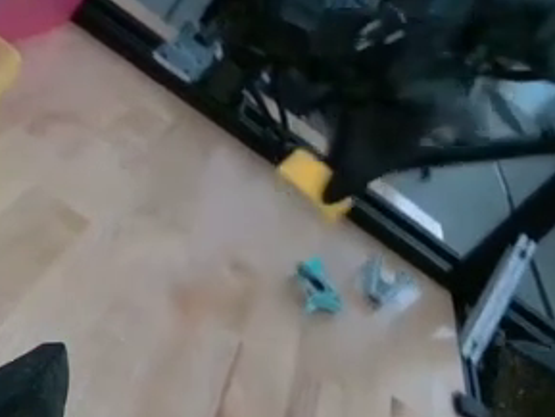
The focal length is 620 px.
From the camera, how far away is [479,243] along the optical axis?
73.7 cm

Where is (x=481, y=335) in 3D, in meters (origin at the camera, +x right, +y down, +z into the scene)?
(0.214, 0.136, 0.676)

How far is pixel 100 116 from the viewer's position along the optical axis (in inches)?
22.20

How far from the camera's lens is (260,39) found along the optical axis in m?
0.68

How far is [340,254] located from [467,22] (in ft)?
0.87

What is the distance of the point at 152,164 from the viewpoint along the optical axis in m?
0.56

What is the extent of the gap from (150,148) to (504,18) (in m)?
0.31

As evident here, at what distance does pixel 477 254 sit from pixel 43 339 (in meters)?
0.54

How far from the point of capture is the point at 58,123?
0.51m

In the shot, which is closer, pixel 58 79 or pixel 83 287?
pixel 83 287

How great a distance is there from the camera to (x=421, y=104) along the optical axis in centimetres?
44.3

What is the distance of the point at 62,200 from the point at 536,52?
34.2 centimetres

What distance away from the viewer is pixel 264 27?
0.66 m

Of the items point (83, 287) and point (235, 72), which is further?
point (235, 72)

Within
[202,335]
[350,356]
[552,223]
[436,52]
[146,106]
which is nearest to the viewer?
[202,335]

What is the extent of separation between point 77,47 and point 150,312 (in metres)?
0.34

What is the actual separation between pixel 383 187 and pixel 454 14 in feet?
1.23

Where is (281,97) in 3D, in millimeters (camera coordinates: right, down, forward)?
(2, -134, 773)

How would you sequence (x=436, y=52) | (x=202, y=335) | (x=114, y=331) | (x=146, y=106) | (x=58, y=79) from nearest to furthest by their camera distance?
(x=114, y=331) < (x=202, y=335) < (x=436, y=52) < (x=58, y=79) < (x=146, y=106)

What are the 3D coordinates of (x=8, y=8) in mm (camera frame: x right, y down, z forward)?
(-229, -170, 519)

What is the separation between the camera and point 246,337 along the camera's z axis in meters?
0.46

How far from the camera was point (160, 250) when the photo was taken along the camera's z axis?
1.547ft

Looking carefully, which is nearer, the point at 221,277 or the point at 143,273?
the point at 143,273
